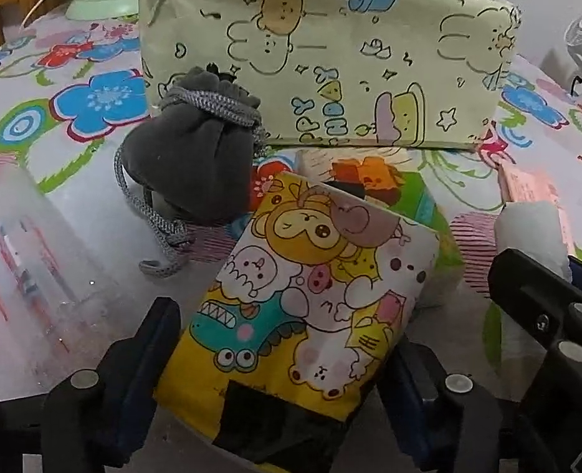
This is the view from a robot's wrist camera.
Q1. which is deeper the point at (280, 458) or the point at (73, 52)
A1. point at (73, 52)

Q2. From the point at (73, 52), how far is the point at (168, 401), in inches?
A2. 13.8

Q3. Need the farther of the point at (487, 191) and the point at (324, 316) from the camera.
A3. point at (487, 191)

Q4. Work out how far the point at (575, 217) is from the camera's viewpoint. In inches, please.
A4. 7.5

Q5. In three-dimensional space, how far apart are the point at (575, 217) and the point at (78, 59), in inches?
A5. 16.2

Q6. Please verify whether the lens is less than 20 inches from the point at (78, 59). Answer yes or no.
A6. yes

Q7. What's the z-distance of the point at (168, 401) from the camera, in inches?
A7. 3.5

